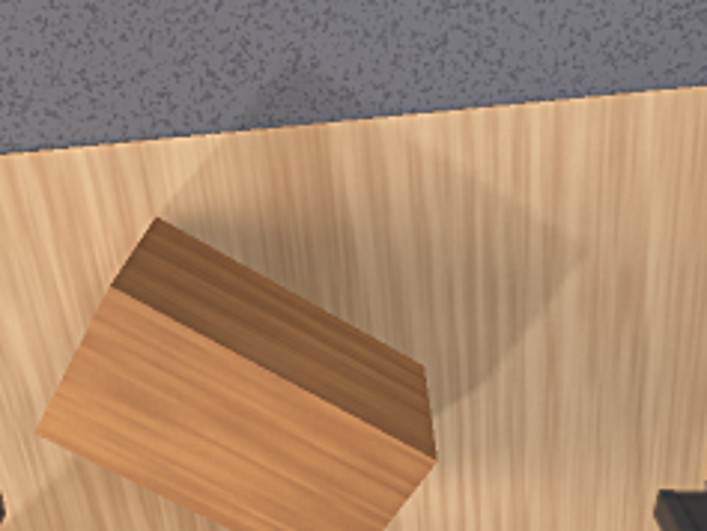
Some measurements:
Please determine how far apart the block near (246, 404) and the spot at pixel (237, 272) are.
a) 8 cm
b) 5 cm
b
Depth to the block near (246, 404), please.
a) 22 cm
b) 14 cm
a
From this vantage point, how far off is the spot at pixel (237, 272)?
a) 41 cm
b) 25 cm
b
The spot at pixel (237, 25): less than 10 cm from camera?
a) Yes
b) No
b
From where this photo was taken, how far away is the spot at pixel (395, 186)?
a) 25 cm
b) 15 cm
a
